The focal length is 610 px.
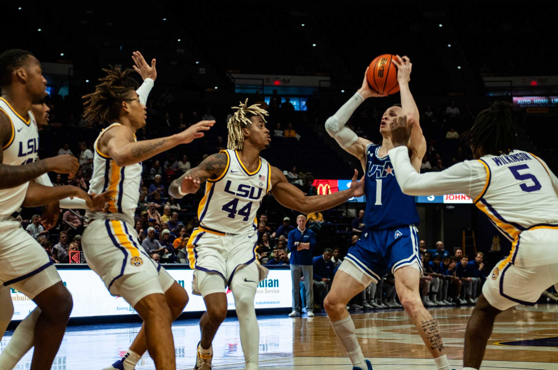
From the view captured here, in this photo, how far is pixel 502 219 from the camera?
3916 mm

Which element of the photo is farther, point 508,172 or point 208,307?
point 208,307

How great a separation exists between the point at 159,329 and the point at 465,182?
216 cm

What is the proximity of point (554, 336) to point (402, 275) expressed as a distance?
4.56 metres

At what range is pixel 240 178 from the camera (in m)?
5.24

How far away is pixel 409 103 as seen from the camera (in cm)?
526

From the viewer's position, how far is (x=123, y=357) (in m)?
4.78

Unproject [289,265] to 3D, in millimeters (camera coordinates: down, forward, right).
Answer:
(1825, 13836, 239)

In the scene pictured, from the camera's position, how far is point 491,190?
12.9 ft

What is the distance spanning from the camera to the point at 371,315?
43.2 ft

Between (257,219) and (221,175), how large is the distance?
486 inches

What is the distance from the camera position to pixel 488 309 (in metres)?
4.04

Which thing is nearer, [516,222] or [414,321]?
[516,222]

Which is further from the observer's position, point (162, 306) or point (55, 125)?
point (55, 125)

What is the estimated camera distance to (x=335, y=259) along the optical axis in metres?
15.1

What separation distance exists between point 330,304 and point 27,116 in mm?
2822

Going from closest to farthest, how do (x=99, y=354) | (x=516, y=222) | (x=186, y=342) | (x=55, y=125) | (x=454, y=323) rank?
(x=516, y=222) → (x=99, y=354) → (x=186, y=342) → (x=454, y=323) → (x=55, y=125)

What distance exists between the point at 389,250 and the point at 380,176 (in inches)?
27.1

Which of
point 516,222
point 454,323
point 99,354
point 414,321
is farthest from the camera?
point 454,323

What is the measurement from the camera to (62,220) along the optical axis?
45.4ft

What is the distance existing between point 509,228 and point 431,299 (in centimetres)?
1372

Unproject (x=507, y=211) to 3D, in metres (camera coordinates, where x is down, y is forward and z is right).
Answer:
(0.17, 3.90, 1.46)

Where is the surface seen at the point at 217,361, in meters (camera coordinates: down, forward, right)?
(1.79, 6.17, -0.63)
